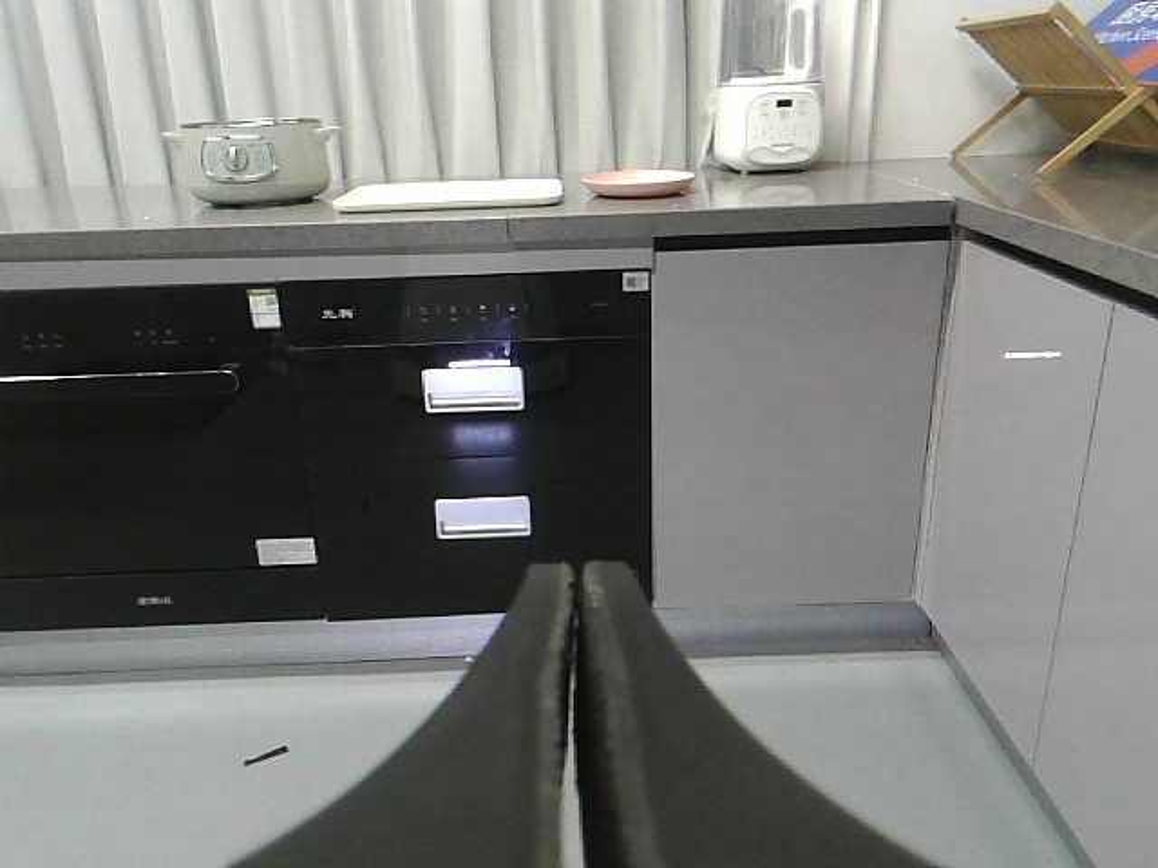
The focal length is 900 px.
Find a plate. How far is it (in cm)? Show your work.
Position in the image: (625, 181)
Edge pixels: (585, 183), (690, 183)
Size in pixels = 690 - 585 = 105 px
Physical size ≈ 18.2 cm
Depth = focal length × physical size / size in pixels = 900 × 18.2 / 105 = 156.0 cm
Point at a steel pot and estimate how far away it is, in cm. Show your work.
Position in the image: (263, 158)
Edge pixels: (176, 165), (326, 157)
Size in pixels = √((326 - 176)² + (165 - 157)²) = 150 px
Physical size ≈ 25.0 cm
Depth = focal length × physical size / size in pixels = 900 × 25.0 / 150 = 150.0 cm
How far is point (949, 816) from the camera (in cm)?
127.2
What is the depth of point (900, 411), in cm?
149.3
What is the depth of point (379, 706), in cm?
155.5
